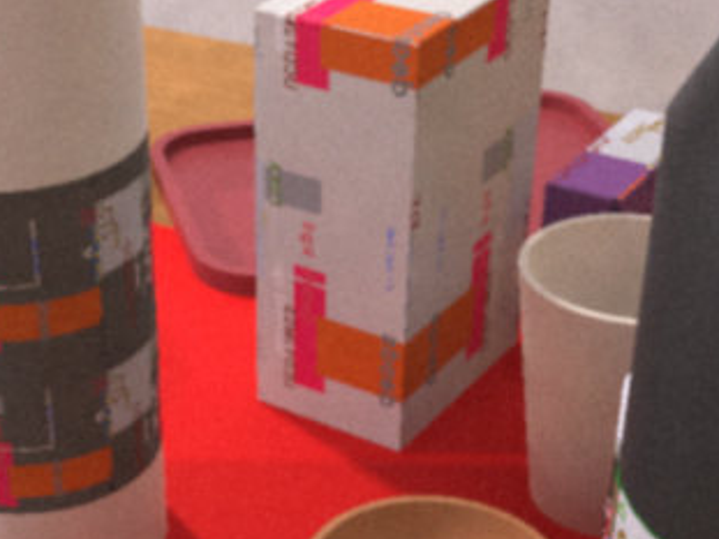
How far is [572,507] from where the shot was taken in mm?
578

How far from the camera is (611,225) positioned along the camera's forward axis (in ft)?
1.938

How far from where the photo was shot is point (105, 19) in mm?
458

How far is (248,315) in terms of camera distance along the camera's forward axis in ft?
2.328

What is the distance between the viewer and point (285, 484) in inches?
23.70
